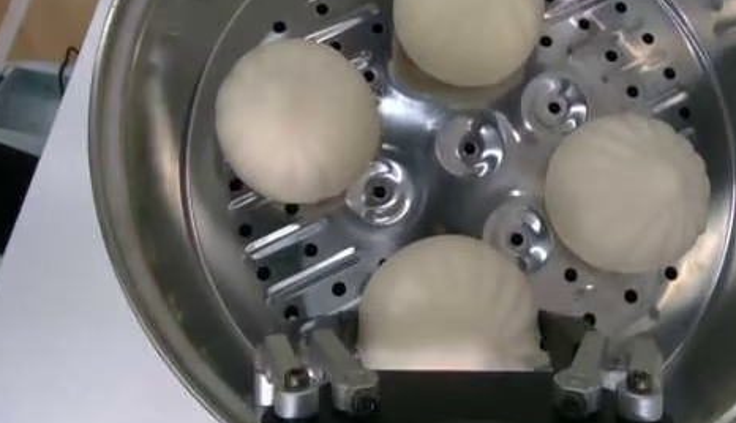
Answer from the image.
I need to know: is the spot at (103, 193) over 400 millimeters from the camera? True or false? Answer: false
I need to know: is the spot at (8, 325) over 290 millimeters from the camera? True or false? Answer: true
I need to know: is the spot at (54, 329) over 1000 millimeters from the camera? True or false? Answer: false
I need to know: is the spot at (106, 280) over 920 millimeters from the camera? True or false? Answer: false
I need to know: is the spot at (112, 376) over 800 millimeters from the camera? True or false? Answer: false
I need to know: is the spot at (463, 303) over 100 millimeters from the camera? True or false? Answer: true
